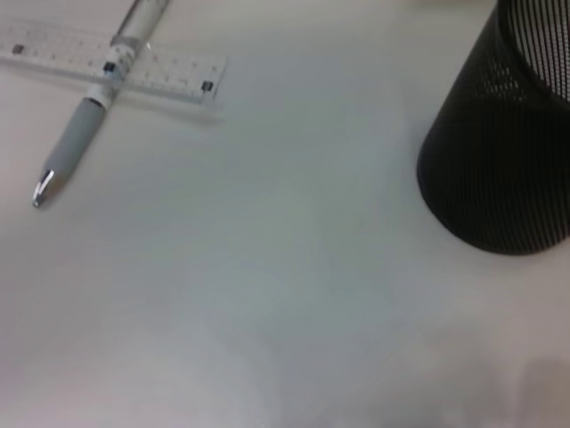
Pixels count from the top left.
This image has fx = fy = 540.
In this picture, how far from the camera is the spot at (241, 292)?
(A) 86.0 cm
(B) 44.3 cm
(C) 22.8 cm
C
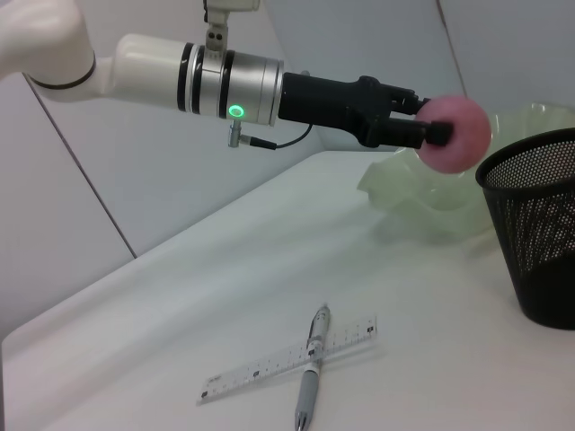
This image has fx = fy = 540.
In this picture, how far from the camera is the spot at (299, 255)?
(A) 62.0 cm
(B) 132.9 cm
A
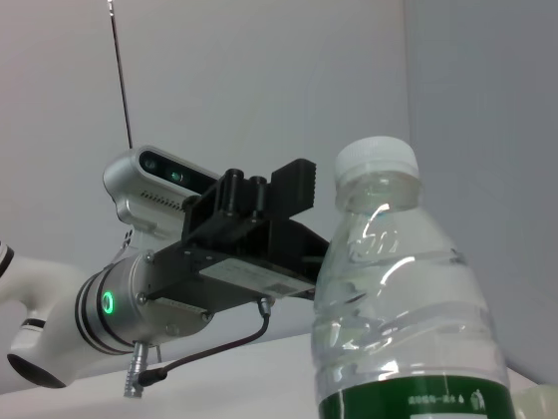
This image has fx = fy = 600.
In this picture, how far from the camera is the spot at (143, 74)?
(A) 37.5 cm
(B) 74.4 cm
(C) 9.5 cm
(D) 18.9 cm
B
